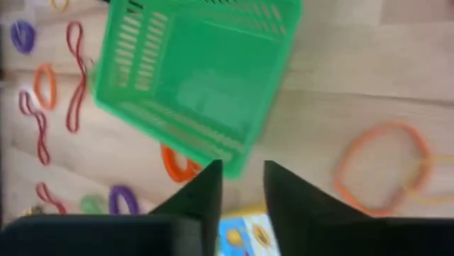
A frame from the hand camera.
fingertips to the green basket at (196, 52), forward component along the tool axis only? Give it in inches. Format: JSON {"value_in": 5.2}
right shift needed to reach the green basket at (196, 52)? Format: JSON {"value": false}
